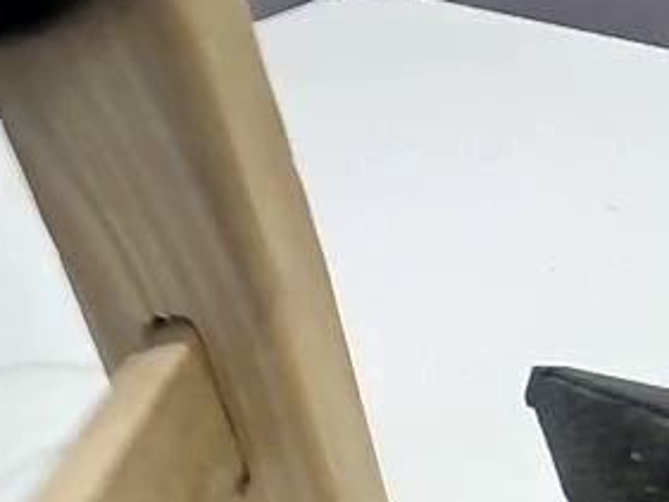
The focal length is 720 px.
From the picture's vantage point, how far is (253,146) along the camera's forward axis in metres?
0.093

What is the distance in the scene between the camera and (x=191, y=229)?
0.095m

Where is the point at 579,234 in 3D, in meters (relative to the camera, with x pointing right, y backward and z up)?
(0.115, -0.383, 0.006)

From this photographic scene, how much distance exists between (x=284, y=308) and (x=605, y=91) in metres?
0.479

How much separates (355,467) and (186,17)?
71 millimetres

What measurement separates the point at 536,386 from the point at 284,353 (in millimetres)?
33

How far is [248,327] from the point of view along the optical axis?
9.9 cm

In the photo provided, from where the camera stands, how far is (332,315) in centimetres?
10.9

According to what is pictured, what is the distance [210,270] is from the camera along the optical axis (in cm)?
9.7

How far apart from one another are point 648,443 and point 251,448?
0.053 metres

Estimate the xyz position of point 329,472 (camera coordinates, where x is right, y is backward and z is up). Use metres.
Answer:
(-0.001, -0.108, -0.033)

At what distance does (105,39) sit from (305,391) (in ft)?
0.176

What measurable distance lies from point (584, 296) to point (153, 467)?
28.2 cm

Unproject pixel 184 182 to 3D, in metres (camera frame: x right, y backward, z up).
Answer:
(-0.019, -0.093, 0.009)

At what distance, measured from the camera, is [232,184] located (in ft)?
0.300

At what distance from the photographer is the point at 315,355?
0.342 ft

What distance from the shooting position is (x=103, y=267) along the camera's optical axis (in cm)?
10.5

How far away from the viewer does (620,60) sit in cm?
57.4
